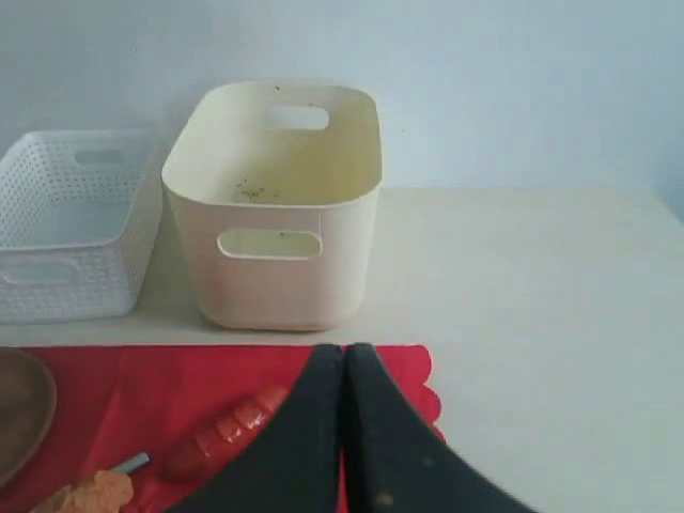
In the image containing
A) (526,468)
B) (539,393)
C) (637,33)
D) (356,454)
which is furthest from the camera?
(637,33)

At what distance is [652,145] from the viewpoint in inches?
25.63

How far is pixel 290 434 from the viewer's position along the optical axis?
0.079m

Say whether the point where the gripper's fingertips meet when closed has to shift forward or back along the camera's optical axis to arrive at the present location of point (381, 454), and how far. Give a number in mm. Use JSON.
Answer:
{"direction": "back", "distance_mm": 46}

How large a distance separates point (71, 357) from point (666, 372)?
1.640ft

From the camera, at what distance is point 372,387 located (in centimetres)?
9.4

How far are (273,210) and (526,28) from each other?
37.0 centimetres

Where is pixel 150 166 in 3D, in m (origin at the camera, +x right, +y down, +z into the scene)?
(-0.193, -0.070, 0.539)

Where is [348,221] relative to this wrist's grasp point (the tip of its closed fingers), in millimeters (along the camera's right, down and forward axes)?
(5, -44, 278)

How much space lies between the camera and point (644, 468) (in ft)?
1.266

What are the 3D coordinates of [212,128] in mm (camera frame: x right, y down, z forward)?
(-133, -111, 549)

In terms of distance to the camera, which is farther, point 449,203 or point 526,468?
point 449,203

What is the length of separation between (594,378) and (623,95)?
344 millimetres

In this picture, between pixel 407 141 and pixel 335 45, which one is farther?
pixel 407 141

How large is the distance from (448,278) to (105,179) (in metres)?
0.407

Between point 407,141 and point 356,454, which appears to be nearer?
point 356,454

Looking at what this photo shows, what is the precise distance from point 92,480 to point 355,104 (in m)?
0.416

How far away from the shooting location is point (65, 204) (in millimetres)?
615

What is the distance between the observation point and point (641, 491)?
37.2cm

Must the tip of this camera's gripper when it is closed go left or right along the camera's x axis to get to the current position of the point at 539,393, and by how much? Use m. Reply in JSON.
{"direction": "right", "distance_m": 0.162}

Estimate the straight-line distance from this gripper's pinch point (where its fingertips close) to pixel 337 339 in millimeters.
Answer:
357

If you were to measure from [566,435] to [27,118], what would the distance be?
26.06 inches

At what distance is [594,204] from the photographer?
0.666 m

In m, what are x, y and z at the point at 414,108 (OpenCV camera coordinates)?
(0.088, -0.150, 0.624)

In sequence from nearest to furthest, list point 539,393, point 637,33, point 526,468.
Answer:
point 526,468 < point 539,393 < point 637,33

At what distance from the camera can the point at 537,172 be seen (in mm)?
676

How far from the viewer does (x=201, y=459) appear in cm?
35.3
